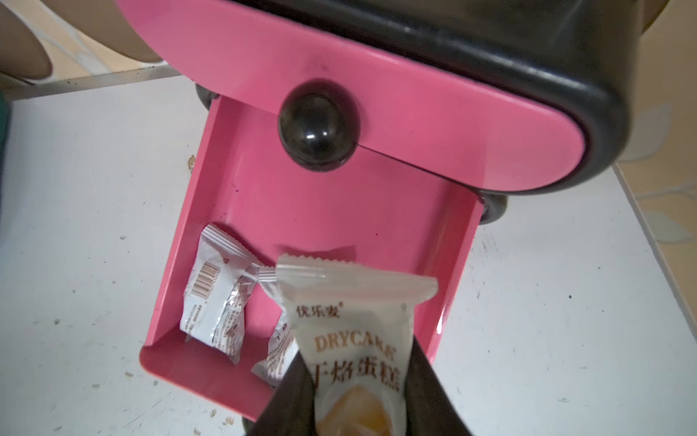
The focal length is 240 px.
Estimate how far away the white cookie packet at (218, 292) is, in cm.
15.2
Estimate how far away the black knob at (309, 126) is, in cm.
8.3
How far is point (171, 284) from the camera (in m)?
0.157
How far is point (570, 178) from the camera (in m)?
0.092
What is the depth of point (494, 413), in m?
0.206
